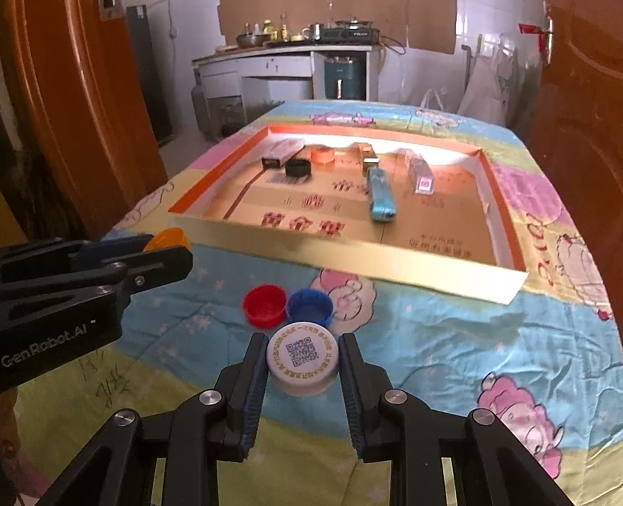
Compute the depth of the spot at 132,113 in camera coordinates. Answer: ~0.279 meters.
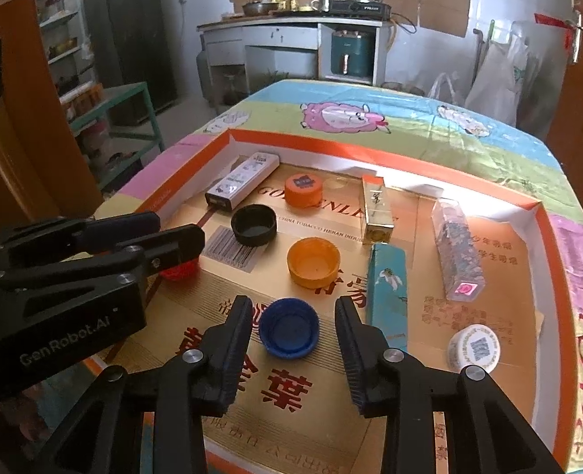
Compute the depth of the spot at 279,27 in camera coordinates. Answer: ~1.231 meters.
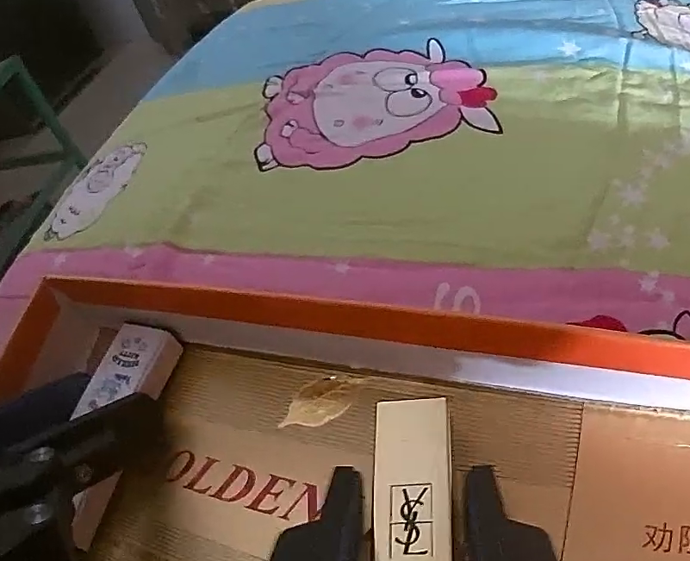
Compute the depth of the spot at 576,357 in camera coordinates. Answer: ~0.114 meters.
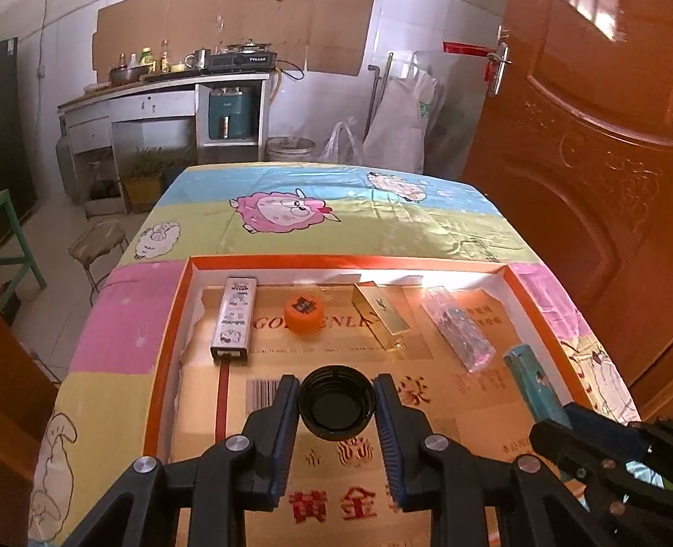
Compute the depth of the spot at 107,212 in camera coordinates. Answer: ~1.498 meters.
